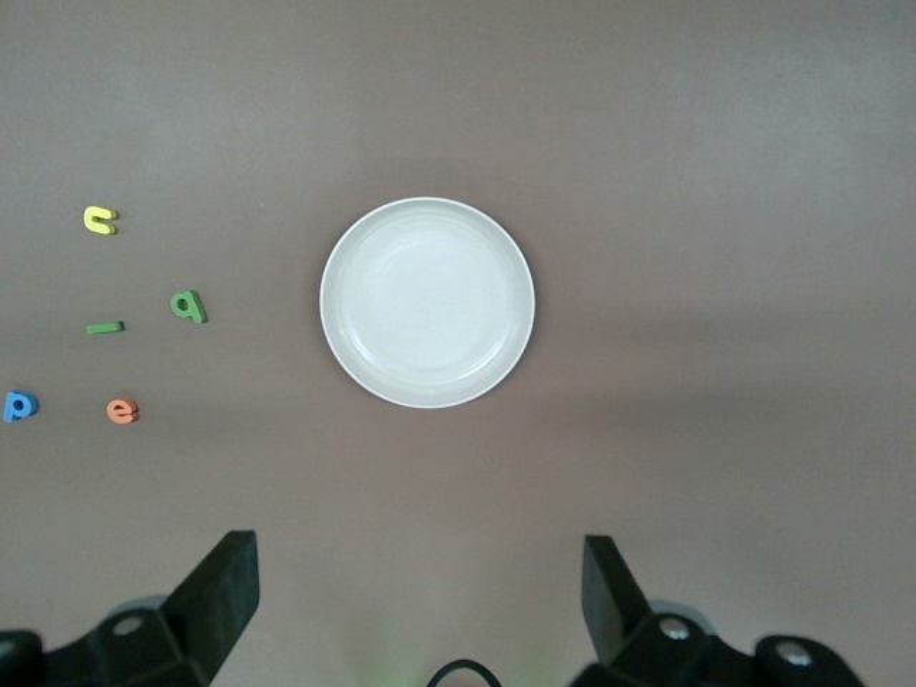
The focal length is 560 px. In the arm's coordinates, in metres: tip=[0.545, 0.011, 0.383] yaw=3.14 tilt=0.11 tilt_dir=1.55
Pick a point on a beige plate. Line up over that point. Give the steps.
Beige plate: pixel (427, 304)
Where the gripper would land: (446, 317)
Gap right in the image ≈ -0.019 m
Gap up in the image ≈ 0.014 m
Image right, in the arm's axes = (cos(yaw), sin(yaw)) = (cos(3.14), sin(3.14)) = (-1.000, 0.002)
Image up, in the arm's axes = (-sin(yaw), cos(yaw)) = (-0.002, -1.000)
Move = gap right * image right + gap up * image up = -0.019 * (-1.000, 0.002) + 0.014 * (-0.002, -1.000) = (0.019, -0.014) m
Goal = tip + move = (0.545, 0.011) + (0.019, -0.014) = (0.564, -0.003) m
Length of the move = sqrt(0.019^2 + (-0.014)^2) = 0.024 m
Already lined up (within 0.02 m)? 0.024 >= 0.02, so no
